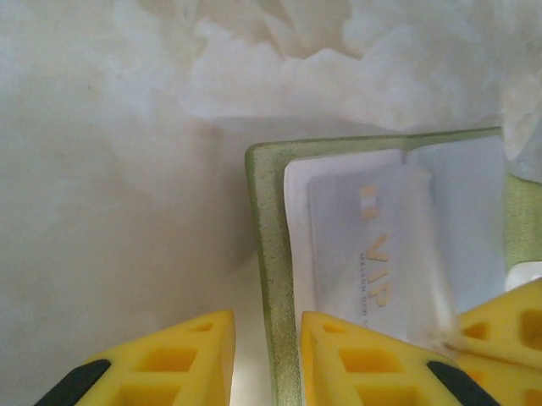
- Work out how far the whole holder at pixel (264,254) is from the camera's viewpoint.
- 0.106 meters from the camera.
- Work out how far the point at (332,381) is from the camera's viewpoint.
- 0.058 meters from the camera.
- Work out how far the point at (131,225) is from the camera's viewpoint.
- 0.090 meters from the camera.
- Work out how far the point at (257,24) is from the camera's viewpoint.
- 0.104 meters from the camera.
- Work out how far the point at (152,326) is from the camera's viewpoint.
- 0.094 meters from the camera.
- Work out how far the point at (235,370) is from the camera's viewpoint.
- 0.108 meters from the camera.
